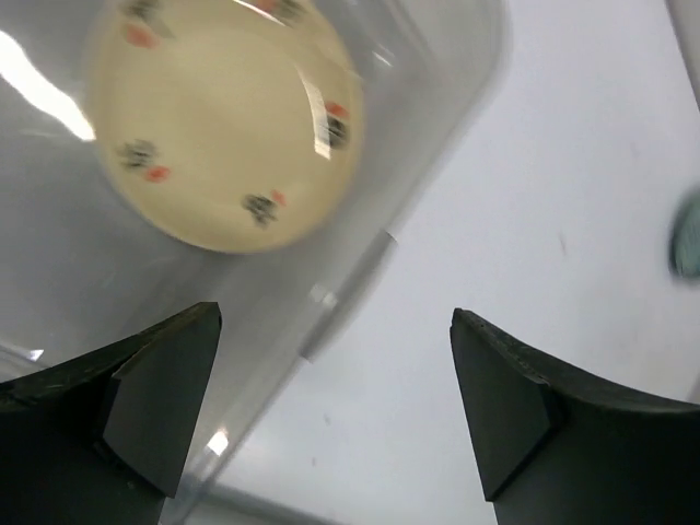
What's the distance to the cream plate seen at (224,103) from the camera position? No need to be exact.
Answer: 23 cm.
Relative to the gripper, how far over to the left or right is the cream plate seen at (224,103)? No need to be exact.
Answer: Left 6 cm.
